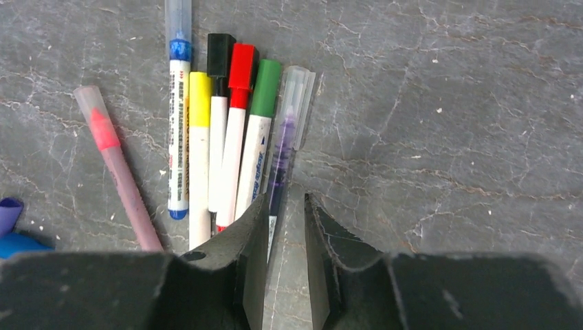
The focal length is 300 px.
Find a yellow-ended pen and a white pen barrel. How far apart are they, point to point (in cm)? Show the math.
Yellow-ended pen: at (201, 86), depth ≈ 16.5 cm
White pen barrel: at (219, 106), depth ≈ 16.6 cm
Gap across the image ≈ 1.6 cm
Depth gap = 16.6 − 16.5 = 0.1 cm
Total distance = √(gap across the image² + depth gap²) = √(1.6² + 0.1²) = 1.6 cm
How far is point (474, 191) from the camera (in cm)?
16.2
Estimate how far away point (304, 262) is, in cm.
18.0
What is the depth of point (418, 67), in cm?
15.8
